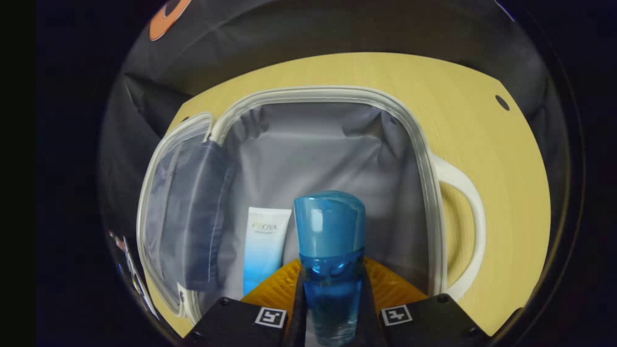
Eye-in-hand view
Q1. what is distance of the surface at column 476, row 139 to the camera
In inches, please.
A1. 9.4 in

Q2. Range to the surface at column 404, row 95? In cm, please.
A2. 30.2 cm

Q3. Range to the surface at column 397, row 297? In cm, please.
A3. 7.5 cm

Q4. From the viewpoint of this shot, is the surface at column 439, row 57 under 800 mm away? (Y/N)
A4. Y

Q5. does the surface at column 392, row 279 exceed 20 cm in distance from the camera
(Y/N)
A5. N

